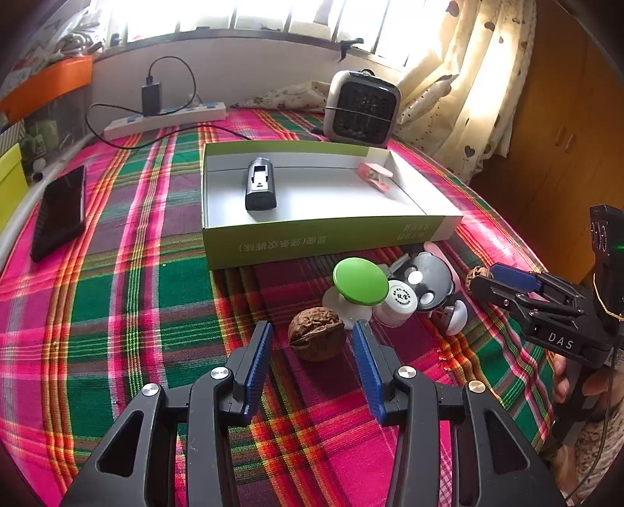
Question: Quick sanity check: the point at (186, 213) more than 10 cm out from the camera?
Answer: yes

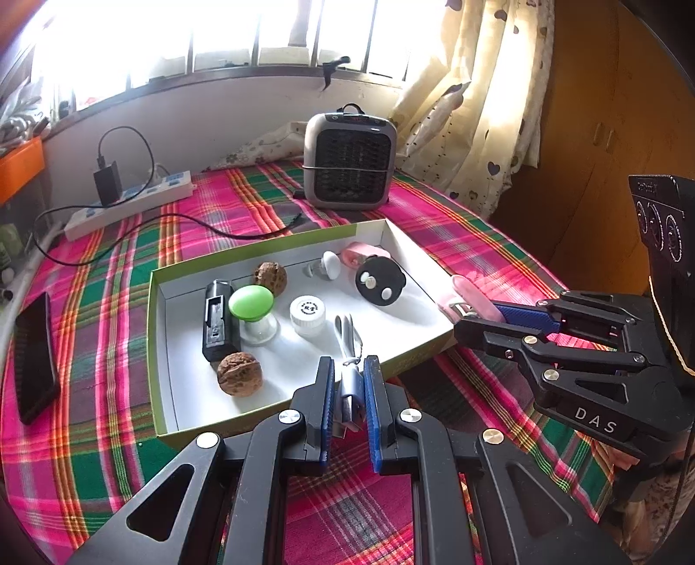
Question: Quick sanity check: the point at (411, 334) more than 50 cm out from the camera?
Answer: no

